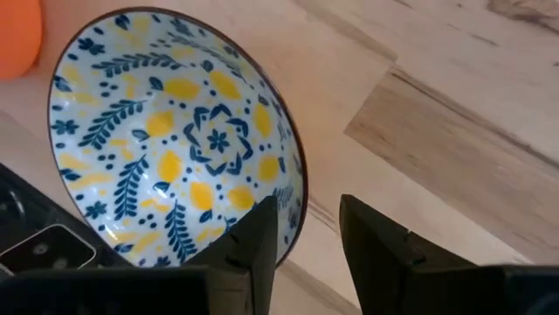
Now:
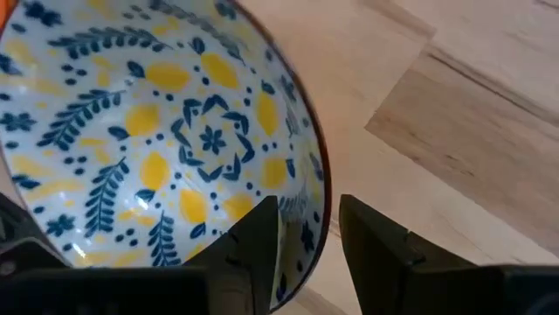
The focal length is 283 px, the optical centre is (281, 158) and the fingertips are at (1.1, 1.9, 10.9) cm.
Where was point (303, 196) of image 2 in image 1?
[290, 187]
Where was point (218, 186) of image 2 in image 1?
[223, 179]
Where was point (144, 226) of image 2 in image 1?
[161, 212]
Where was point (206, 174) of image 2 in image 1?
[212, 169]
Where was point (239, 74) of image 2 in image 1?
[241, 89]
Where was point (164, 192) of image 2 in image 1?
[177, 184]
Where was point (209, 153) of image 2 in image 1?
[215, 152]
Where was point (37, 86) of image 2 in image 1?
[81, 98]
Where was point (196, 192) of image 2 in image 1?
[204, 184]
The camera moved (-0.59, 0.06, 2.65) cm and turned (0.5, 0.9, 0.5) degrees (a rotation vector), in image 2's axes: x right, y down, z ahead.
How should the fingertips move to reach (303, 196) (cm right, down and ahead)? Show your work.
Same point in image 1: (290, 187)
Lens distortion: small, but there's too little parallax to triangulate reliably
Depth: about 9.8 cm
Right of the camera = (x - centre x) * depth / focal length = (303 - 281) * 9.8 / 283 = 0.8 cm
Down from the camera = (y - centre y) * depth / focal length = (196 - 158) * 9.8 / 283 = 1.3 cm
From the fingertips = (right, down, depth) - fingertips = (0.8, 1.3, 9.8) - (1.1, 1.9, 10.9) = (-0.3, -0.6, -1.1) cm
Would the fingertips close on that exact spot? yes
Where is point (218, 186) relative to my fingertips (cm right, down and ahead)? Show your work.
Same point in image 1: (223, 179)
Lens distortion: small
Corrected for the turn = (223, 179) rotated by (-0.5, -0.9, -0.5) degrees = (219, 182)
Disparity in y = 182 - 186 = -4 px, too small to triangulate
Depth: about 14.3 cm
Right of the camera = (x - centre x) * depth / focal length = (218 - 281) * 14.3 / 283 = -3.2 cm
Down from the camera = (y - centre y) * depth / focal length = (186 - 158) * 14.3 / 283 = 1.4 cm
From the fingertips = (right, down, depth) - fingertips = (-3.2, 1.4, 14.3) - (1.1, 1.9, 10.9) = (-4.3, -0.5, 3.4) cm
Would the fingertips close on that exact spot? no
